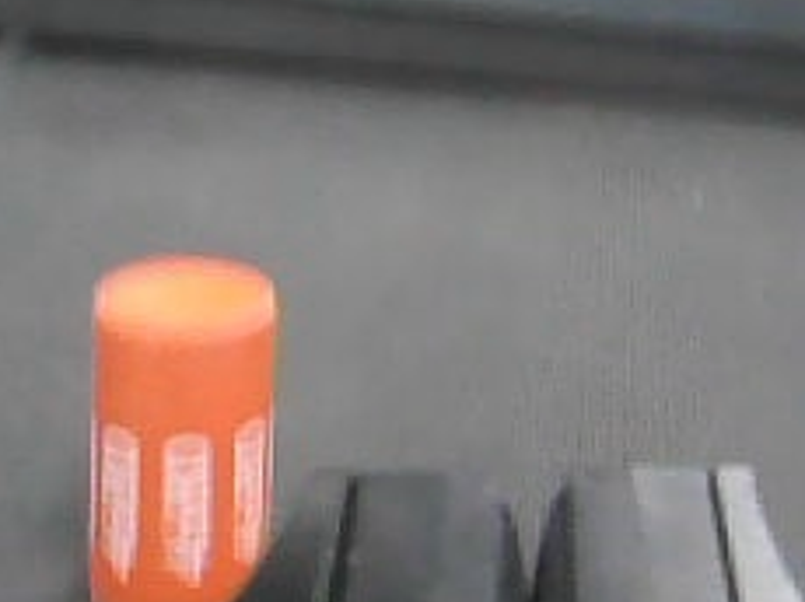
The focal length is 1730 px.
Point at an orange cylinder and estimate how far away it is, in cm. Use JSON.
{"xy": [183, 439], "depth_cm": 40.8}
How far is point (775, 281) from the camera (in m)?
0.69
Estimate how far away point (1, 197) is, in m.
0.72
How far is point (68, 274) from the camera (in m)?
0.64
